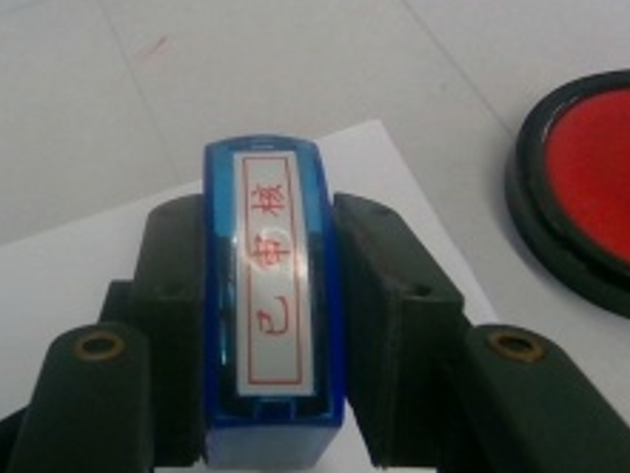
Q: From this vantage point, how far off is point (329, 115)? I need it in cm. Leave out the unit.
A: 18.6
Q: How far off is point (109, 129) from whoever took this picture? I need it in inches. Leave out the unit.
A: 7.1
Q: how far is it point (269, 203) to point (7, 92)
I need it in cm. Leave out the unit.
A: 13.8
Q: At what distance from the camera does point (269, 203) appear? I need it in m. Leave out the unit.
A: 0.091
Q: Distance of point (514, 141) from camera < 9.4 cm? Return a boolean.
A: false
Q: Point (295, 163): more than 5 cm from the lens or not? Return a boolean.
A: true
